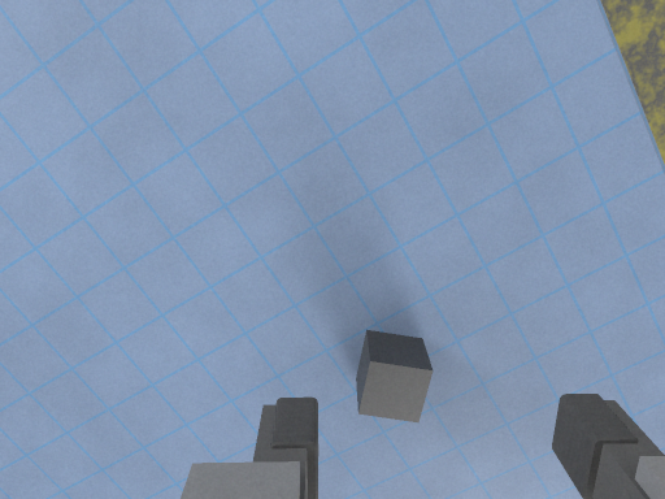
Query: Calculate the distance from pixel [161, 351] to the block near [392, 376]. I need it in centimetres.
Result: About 7.9 centimeters
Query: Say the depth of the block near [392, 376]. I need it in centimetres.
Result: About 15.1 centimeters
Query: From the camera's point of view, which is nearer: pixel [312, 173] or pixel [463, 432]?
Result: Pixel [312, 173]
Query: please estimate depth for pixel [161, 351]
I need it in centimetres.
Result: About 17.1 centimeters
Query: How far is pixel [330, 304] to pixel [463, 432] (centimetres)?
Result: About 7.0 centimeters
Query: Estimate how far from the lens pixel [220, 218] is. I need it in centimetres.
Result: About 15.5 centimeters
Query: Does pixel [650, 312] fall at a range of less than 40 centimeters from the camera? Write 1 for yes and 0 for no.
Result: 1
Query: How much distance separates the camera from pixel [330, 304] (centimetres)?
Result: About 16.5 centimeters
